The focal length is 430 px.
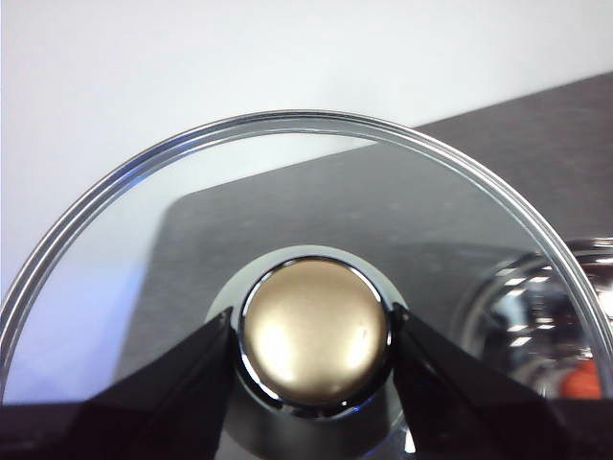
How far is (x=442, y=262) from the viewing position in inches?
22.88

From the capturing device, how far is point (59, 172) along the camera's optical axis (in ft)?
2.700

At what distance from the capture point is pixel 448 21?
695mm

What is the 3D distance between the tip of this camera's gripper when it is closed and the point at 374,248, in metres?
0.510

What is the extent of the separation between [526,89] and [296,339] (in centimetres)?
83.0

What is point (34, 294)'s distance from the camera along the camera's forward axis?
0.138m

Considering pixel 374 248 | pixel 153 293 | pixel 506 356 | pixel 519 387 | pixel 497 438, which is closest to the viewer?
pixel 497 438

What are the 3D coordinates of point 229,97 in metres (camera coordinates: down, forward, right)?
(-0.230, 0.751, -0.145)

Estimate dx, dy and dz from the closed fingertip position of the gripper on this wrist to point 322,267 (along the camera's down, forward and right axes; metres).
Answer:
(-0.017, -0.021, 0.002)

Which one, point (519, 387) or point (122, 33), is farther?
point (122, 33)

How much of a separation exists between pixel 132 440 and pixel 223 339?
41 millimetres

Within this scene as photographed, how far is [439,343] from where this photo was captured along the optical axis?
0.103 m

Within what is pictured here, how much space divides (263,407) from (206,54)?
0.698 m

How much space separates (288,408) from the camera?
0.099 metres

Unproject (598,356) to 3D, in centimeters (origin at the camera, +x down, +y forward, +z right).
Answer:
(4.2, 14.7, 9.6)

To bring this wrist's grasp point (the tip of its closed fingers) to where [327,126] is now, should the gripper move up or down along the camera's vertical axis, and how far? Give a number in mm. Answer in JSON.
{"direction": "up", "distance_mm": 65}

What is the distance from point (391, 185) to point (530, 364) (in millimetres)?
412

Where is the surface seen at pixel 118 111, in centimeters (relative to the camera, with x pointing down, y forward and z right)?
(-20.5, 75.4, -33.7)

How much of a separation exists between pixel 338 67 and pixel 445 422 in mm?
717

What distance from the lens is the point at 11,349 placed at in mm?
136

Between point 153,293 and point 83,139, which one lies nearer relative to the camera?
point 153,293

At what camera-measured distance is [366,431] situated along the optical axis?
0.362 feet

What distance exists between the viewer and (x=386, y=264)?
0.607 meters

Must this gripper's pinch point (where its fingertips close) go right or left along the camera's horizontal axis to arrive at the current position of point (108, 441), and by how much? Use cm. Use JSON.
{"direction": "left", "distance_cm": 2.8}

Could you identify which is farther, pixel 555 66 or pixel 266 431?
pixel 555 66

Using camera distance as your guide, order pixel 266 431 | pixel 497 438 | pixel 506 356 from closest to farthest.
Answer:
pixel 497 438 < pixel 266 431 < pixel 506 356

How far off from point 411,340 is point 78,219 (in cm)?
11.0
